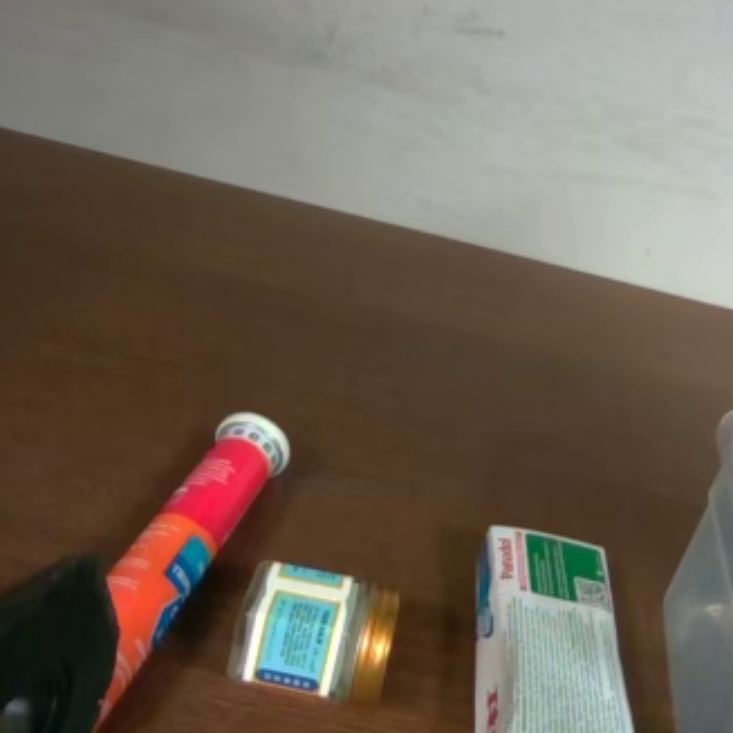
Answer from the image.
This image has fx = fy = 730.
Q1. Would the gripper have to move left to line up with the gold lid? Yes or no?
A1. yes

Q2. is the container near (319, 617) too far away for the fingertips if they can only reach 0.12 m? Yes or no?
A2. yes

